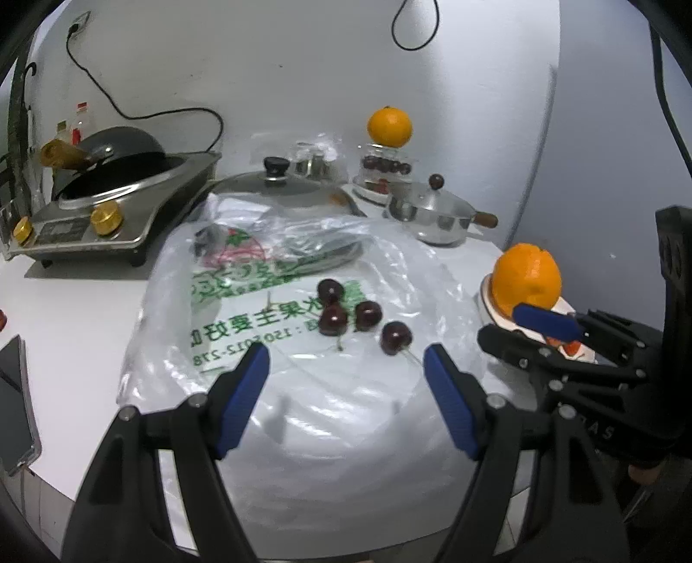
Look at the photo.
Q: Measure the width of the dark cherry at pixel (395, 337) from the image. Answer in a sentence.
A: The width of the dark cherry at pixel (395, 337) is 0.029 m.
